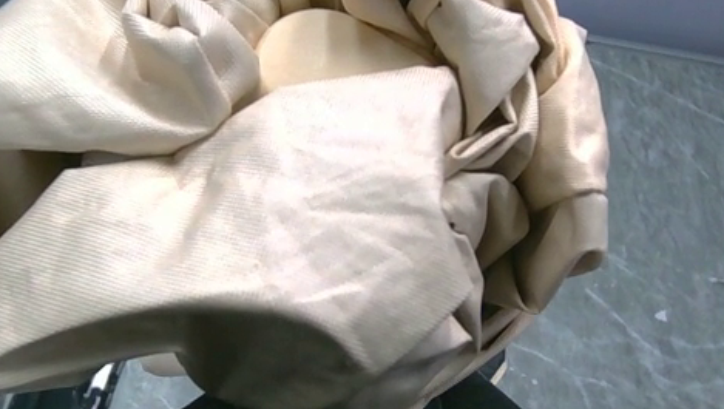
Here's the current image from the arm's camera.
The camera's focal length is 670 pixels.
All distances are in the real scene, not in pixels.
Euclidean point column 636, row 114–point column 81, row 144 = 71.8 centimetres
Euclidean point column 167, row 170–point column 460, row 93 = 3.2 centimetres
point column 65, row 164 depth (from camera) = 6.8 centimetres
